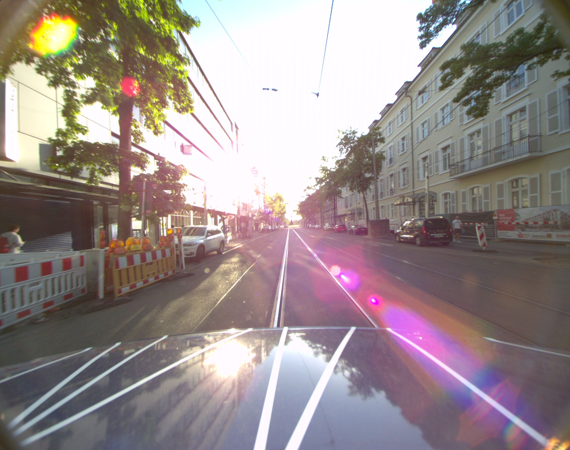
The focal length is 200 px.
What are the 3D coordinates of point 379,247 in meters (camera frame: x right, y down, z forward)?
(5.95, 1.29, 12.74)

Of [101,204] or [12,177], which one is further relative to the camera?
[101,204]

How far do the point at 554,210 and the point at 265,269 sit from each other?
47.0 feet

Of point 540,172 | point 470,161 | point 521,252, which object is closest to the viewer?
point 521,252

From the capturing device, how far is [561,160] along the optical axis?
10049 mm

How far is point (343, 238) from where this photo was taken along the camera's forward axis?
21.1 m

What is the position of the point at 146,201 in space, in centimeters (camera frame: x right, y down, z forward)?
(-378, -70, 543)

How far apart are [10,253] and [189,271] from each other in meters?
5.07

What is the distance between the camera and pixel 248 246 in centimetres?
1696

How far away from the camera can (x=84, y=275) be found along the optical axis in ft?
15.4

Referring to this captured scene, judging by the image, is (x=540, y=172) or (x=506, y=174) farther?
(x=506, y=174)

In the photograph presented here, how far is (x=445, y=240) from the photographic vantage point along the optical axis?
1197 cm

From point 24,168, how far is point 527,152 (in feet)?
76.9

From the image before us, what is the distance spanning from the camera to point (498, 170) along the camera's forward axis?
42.8ft

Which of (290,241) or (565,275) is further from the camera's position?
(290,241)

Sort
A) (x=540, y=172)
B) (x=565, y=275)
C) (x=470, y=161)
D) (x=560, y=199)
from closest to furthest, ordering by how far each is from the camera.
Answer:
(x=565, y=275) < (x=560, y=199) < (x=540, y=172) < (x=470, y=161)

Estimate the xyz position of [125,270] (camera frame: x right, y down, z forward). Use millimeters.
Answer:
(-3795, 1026, 4715)

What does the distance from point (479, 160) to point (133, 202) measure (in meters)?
20.9

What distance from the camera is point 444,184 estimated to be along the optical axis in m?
17.7

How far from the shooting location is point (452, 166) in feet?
53.4

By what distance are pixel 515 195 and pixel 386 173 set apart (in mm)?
16782

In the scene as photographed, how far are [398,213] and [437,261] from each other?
19309mm

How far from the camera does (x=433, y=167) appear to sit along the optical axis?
61.6ft
